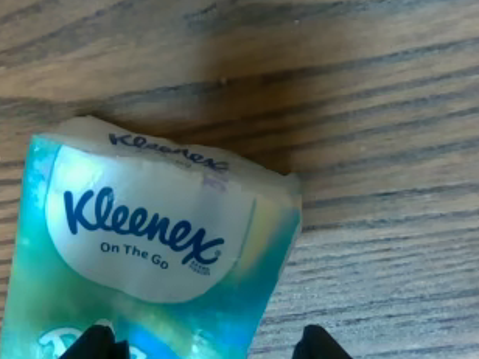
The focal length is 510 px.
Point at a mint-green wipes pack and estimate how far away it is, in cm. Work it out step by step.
Pixel: (162, 221)
Opposite edges: (13, 262), (258, 324)
Size in pixels = sqrt((258 - 13)**2 + (324 - 262)**2) = 253 px
Actual size ~ 5.1 cm
Depth = focal length * actual size / size in pixels = 510 * 5.1 / 253 = 10.3 cm
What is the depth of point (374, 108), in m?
0.11
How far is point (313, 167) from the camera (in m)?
0.11
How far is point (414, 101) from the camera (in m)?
0.10
